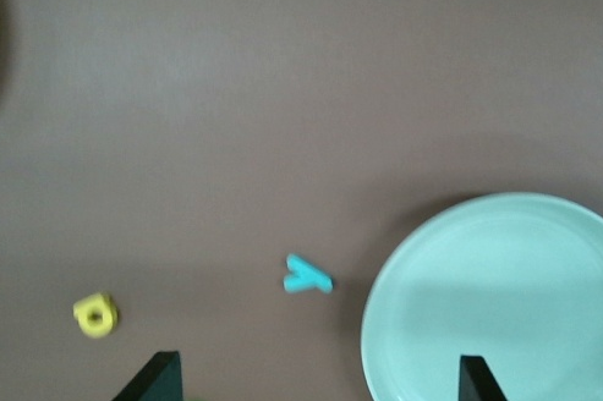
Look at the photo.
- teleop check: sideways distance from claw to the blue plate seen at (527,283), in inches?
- right by 5.1 inches
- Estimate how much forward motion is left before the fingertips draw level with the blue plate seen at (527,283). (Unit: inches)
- 6.2 inches
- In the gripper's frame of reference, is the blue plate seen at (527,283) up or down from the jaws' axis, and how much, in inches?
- down by 0.8 inches
